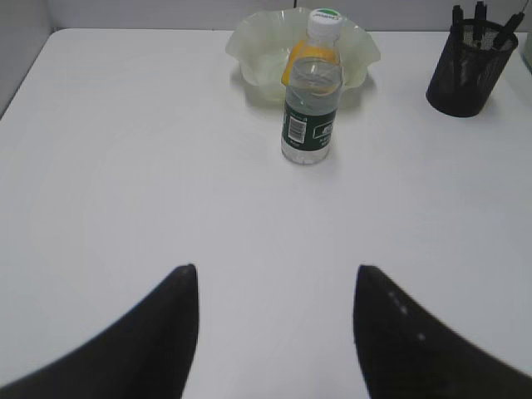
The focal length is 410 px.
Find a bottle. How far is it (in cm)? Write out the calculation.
Position in the image: (312, 72)
Opposite edges: (287, 86), (341, 86)
Apparent size = 341 - 287 = 54 px
True size ≈ 5.6 cm
Depth = focal length * true size / apparent size = 410 * 5.6 / 54 = 42.5 cm
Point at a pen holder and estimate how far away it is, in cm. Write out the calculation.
Position in the image: (470, 66)
Opposite edges: (442, 52), (495, 82)
Apparent size = sqrt((495 - 442)^2 + (82 - 52)^2) = 61 px
True size ≈ 7.5 cm
Depth = focal length * true size / apparent size = 410 * 7.5 / 61 = 50.4 cm
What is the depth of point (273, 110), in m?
0.554
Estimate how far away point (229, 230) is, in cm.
41.9
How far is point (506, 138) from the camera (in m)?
0.534
